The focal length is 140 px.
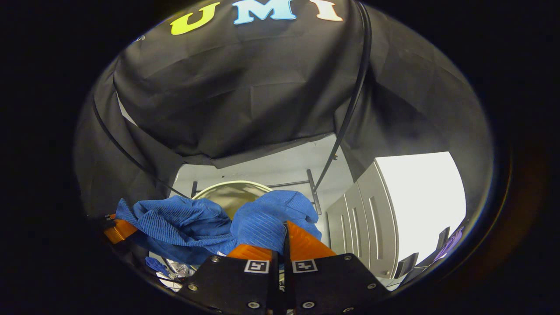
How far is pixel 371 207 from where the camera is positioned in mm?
312

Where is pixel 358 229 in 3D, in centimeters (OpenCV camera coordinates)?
(26.2, 26.4, 36.6)

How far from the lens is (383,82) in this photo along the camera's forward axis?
52.0cm

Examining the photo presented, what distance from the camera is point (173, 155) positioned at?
888 millimetres

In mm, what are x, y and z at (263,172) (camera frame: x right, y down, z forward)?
(-139, 100, 1104)

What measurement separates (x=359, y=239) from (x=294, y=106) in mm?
869

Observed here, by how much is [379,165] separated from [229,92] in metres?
0.782

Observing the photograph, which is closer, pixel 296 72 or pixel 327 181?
pixel 296 72

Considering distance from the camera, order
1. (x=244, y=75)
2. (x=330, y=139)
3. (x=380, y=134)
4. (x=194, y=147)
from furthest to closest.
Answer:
(x=330, y=139) > (x=194, y=147) > (x=380, y=134) > (x=244, y=75)

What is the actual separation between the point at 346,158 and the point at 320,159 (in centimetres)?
25.2

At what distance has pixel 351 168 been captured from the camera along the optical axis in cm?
108.3

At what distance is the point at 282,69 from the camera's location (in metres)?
0.603

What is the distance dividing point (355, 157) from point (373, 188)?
32.56 inches

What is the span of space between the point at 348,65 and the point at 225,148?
109.3 centimetres

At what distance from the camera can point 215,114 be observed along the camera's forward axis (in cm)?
74.1

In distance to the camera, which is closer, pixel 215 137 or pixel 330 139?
pixel 215 137

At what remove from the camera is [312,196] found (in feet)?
3.100

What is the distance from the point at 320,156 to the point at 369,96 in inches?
27.35

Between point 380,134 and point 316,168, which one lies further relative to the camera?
point 316,168

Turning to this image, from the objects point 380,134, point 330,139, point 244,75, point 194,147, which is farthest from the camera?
point 330,139

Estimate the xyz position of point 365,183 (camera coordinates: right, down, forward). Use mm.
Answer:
(252, 78, 361)

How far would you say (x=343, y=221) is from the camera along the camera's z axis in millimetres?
511

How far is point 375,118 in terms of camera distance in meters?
0.729
